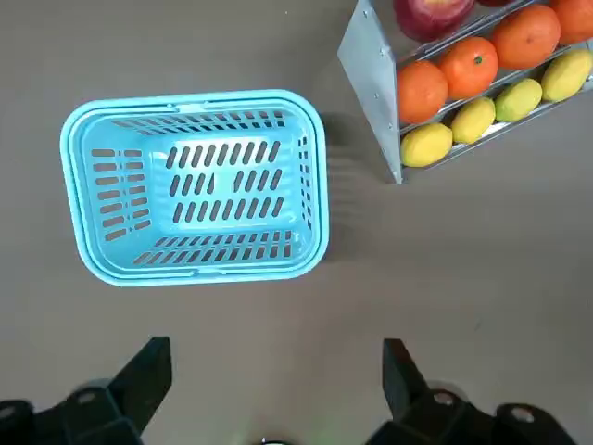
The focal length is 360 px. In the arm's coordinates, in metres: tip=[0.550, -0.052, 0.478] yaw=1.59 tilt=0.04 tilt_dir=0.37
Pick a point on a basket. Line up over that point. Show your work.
Basket: at (195, 275)
Going straight down, the gripper lands at: (294, 212)
Error right in the picture ~ -0.125 m
Error up in the picture ~ -0.062 m
Picture right, in the arm's axes = (cos(yaw), sin(yaw)) = (cos(1.59), sin(1.59)) = (-0.019, 1.000)
Picture up, in the arm's axes = (-sin(yaw), cos(yaw)) = (-1.000, -0.019)
Move = error right * picture right + error up * picture up = -0.125 * (-0.019, 1.000) + (-0.062) * (-1.000, -0.019) = (0.064, -0.124) m
Target = tip + move = (0.550, -0.052) + (0.064, -0.124) = (0.614, -0.176) m
Distance to move = sqrt(0.064**2 + (-0.124)**2) = 0.140 m
Lined up before moving (within 0.02 m)? 0.140 >= 0.02, so no
